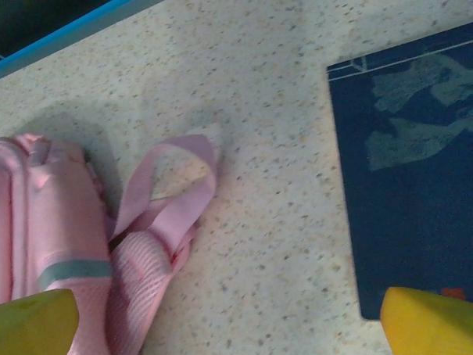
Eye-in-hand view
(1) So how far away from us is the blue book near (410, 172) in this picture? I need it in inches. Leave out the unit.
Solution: 6
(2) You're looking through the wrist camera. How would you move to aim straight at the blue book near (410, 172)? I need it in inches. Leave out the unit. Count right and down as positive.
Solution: (+3, -1)
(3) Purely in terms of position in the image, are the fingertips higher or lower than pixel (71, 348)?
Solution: higher
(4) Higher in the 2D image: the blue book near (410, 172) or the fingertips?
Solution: the blue book near (410, 172)
